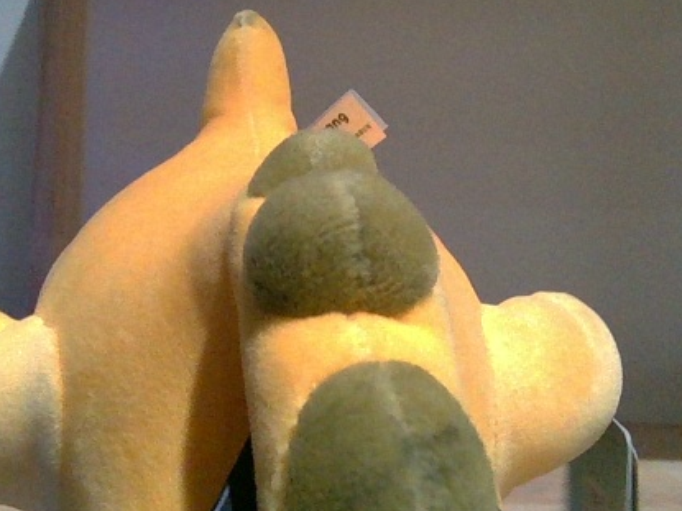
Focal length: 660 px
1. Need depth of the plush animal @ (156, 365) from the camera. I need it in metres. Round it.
0.11 metres.
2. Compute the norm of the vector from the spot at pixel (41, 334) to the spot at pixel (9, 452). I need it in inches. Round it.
1 inch.
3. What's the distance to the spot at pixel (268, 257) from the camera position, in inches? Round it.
3 inches.
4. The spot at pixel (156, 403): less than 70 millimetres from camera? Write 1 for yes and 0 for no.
0
